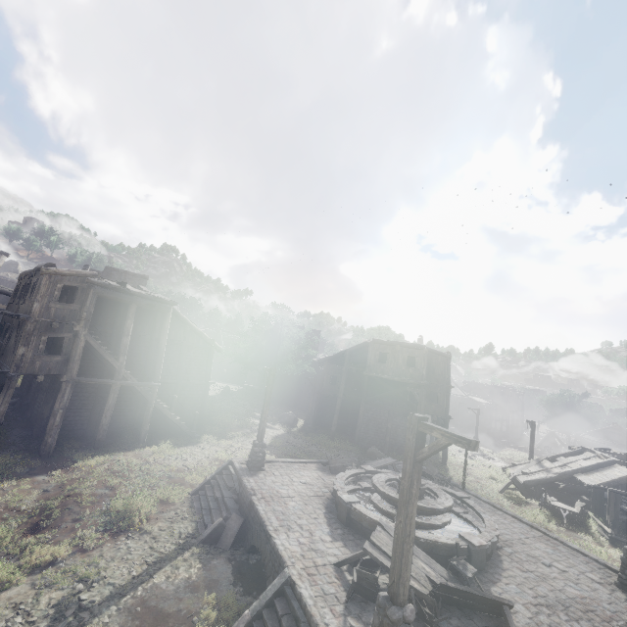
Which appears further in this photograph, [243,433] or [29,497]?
[243,433]

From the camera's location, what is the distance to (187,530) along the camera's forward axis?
11.8 metres

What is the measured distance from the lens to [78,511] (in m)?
12.0

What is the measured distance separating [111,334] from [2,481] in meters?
9.04

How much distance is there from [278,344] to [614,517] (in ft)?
95.2

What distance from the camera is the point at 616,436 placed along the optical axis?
54375 millimetres

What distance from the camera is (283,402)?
42.4 m

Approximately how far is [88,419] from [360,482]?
16999 millimetres

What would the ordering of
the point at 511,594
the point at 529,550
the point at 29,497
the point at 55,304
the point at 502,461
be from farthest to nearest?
the point at 502,461 → the point at 55,304 → the point at 29,497 → the point at 529,550 → the point at 511,594

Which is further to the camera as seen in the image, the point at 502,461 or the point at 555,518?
the point at 502,461

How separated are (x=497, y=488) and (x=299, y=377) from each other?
2525cm

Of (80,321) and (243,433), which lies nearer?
(80,321)

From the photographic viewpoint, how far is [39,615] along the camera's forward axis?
756 cm

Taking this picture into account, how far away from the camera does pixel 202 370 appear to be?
83.1 ft

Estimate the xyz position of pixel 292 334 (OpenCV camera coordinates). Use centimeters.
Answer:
(-255, 255, 3794)

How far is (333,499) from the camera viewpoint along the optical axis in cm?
1309

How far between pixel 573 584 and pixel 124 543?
575 inches

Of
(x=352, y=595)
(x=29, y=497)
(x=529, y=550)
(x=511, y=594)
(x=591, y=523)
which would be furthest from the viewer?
(x=591, y=523)

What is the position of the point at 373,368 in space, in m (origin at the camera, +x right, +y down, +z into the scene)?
(5.19, 4.77, 27.02)

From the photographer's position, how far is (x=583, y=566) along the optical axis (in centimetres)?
1106

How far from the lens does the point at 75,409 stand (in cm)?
1900

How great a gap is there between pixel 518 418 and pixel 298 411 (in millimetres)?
56812

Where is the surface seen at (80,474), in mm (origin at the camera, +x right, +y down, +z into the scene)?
(-10994, 7615, 14812)
